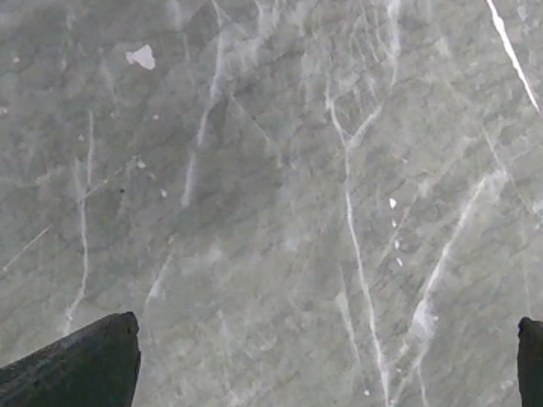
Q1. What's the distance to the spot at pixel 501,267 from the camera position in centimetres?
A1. Maybe 33.6 cm.

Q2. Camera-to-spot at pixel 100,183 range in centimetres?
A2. Roughly 30.1 cm.

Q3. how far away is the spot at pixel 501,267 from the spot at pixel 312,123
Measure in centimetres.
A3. Estimated: 12.6 cm.

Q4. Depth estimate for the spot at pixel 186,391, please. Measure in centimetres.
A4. Approximately 30.0 cm.

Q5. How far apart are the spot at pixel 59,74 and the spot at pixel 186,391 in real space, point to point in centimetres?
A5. Close to 15.1 cm.

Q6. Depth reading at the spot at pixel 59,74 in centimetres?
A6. It's 30.2 cm away.

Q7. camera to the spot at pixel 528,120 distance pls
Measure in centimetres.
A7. About 34.7 cm.

